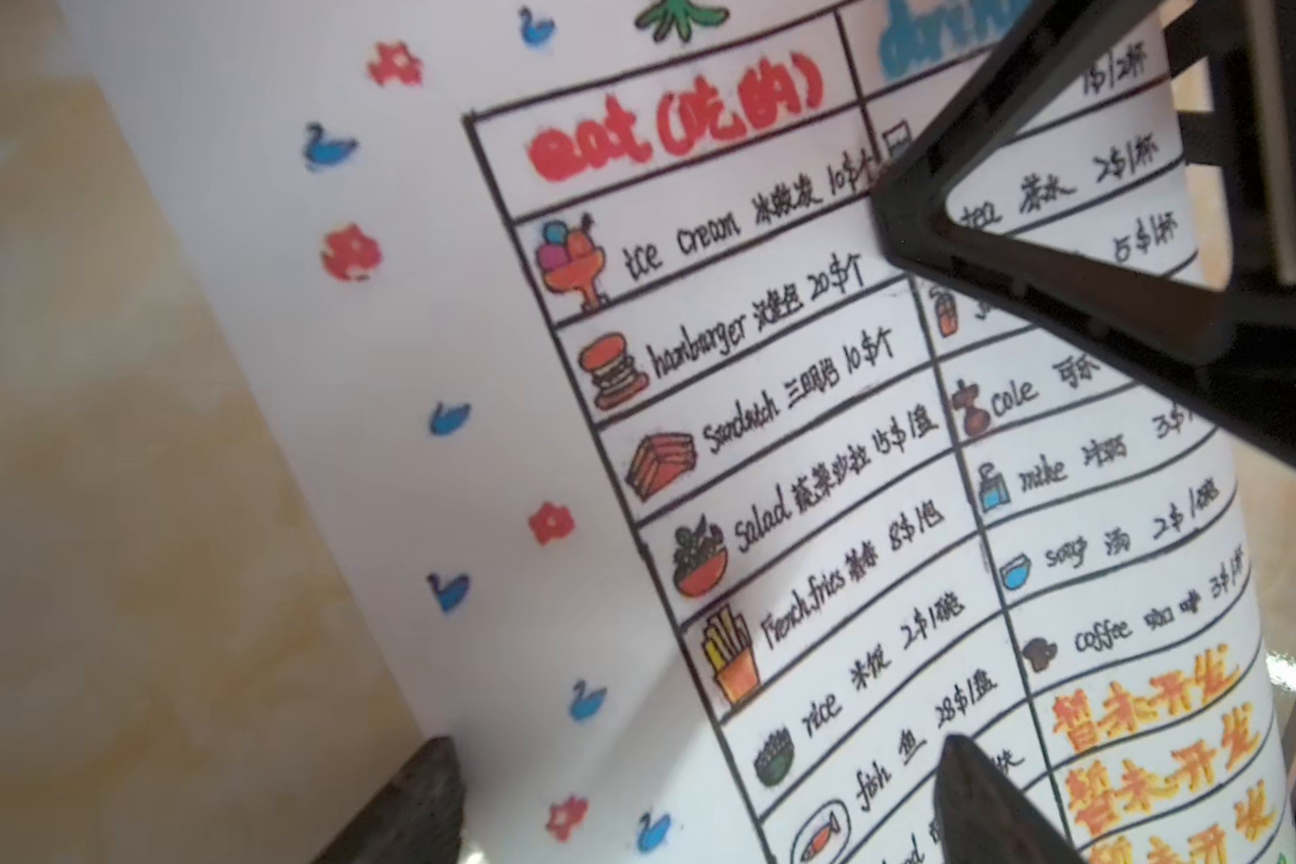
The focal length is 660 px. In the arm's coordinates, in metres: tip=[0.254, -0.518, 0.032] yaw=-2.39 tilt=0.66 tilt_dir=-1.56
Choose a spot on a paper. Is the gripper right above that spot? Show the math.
Paper: pixel (749, 517)
Going straight down, the gripper lands at: (650, 711)
Offset right in the image ≈ 0.019 m
Offset up in the image ≈ 0.029 m
Image right, in the arm's axes = (cos(yaw), sin(yaw)) = (cos(-2.39), sin(-2.39)) = (-0.731, -0.683)
Image up, in the arm's axes = (-sin(yaw), cos(yaw)) = (0.683, -0.731)
Move = offset right × image right + offset up × image up = 0.019 × (-0.731, -0.683) + 0.029 × (0.683, -0.731) = (0.006, -0.034) m
New position = tip + move = (0.254, -0.518) + (0.006, -0.034) = (0.260, -0.552) m
Distance to move = √(0.006² + (-0.034)²) = 0.035 m
Lined up (within 0.02 m)? 0.035 ≥ 0.02, so no
